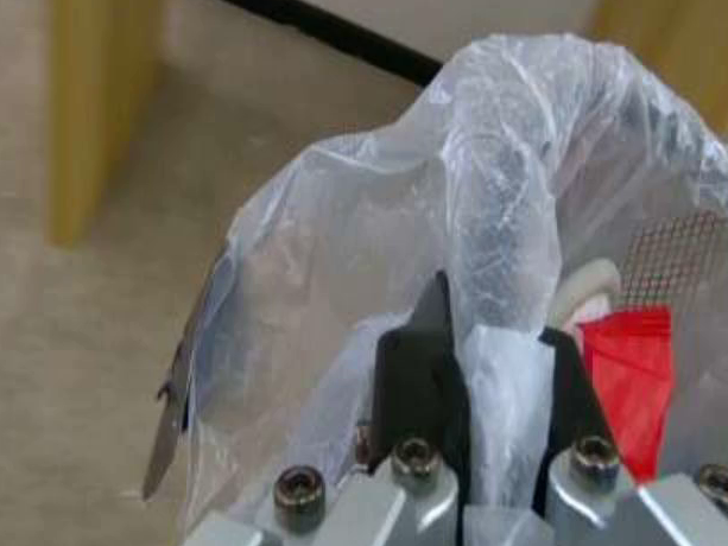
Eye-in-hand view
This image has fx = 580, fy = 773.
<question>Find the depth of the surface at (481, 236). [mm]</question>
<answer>114</answer>
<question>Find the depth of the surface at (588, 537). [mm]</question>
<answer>87</answer>
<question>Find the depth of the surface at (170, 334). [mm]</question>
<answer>652</answer>
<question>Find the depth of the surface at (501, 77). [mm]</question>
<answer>131</answer>
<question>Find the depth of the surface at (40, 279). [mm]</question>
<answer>617</answer>
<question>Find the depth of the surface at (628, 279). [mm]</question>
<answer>196</answer>
